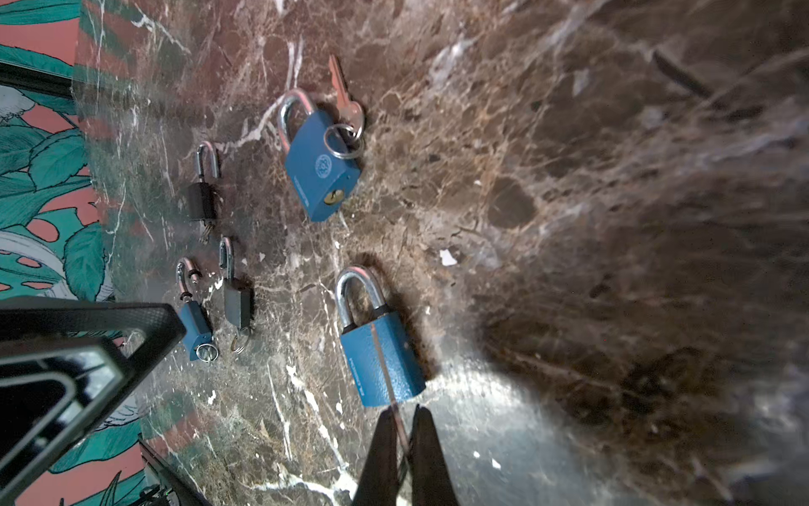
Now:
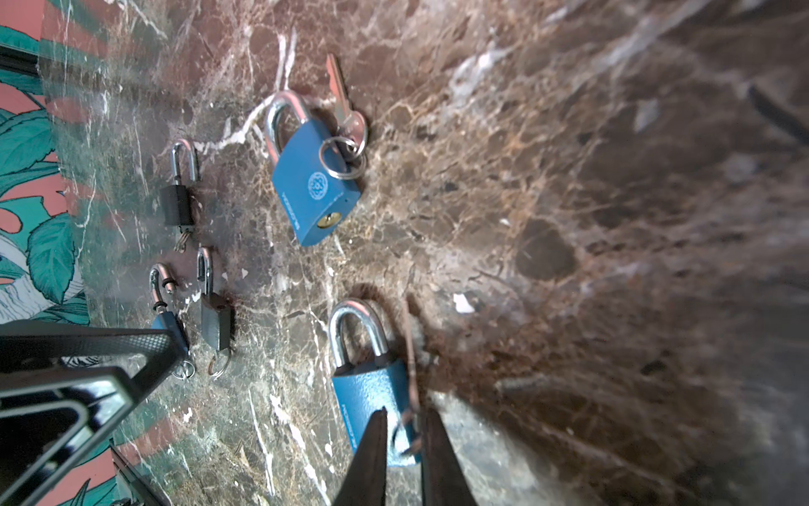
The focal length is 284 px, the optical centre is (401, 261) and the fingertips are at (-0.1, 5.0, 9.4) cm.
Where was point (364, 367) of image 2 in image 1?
[367, 322]
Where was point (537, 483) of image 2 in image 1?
[514, 407]
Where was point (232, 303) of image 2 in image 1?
[251, 285]
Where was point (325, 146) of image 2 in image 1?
[328, 131]
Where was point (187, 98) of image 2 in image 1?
[209, 104]
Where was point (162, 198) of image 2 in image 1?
[188, 196]
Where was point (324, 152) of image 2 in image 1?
[328, 137]
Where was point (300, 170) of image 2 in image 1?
[308, 155]
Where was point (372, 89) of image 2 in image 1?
[367, 81]
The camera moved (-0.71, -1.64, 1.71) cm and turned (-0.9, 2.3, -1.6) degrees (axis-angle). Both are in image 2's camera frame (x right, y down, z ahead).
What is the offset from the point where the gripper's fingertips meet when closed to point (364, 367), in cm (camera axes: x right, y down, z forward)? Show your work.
Match in image 1: (367, 322)
Lens distortion: small
With the camera's turn undone = (367, 322) rotated by (0.9, -2.3, 1.6) degrees = (354, 317)
Parallax in y = 317 − 367 = -50 px
Pixels from centre = 317 − 261 = 56 px
Depth = (focal length × move down − pixels from centre × move ahead) / parallax = (284 × (-1.64) − 56 × 1.71) / (-50) = (-465.76 − 95.76) / (-50) = -561.52 / (-50) = 11.2 cm
Right of the camera ≈ -1.4 cm
Down from the camera ≈ 3.9 cm
From the fingertips = (right, down, depth) − fingertips = (-1.4, 3.9, 11.2) − (-0.1, 5.0, 9.4) = (-1.3, -1.1, 1.8) cm
Between the fingers? no
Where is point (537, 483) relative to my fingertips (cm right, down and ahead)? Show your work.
Match in image 1: (514, 407)
Lens distortion: small
With the camera's turn undone = (514, 407) rotated by (0.9, -2.3, 1.6) degrees = (496, 402)
Parallax in y = 402 − 483 = -81 px
Pixels from centre = 402 − 261 = 141 px
Depth = (focal length × move down − pixels from centre × move ahead) / parallax = (284 × (-1.64) − 141 × 1.71) / (-81) = (-465.76 − 241.11) / (-81) = -706.87 / (-81) = 8.7 cm
Right of the camera ≈ 4.2 cm
Down from the camera ≈ 6.4 cm
From the fingertips = (right, down, depth) − fingertips = (4.2, 6.4, 8.7) − (-0.1, 5.0, 9.4) = (4.3, 1.4, -0.7) cm
Between the fingers? maybe
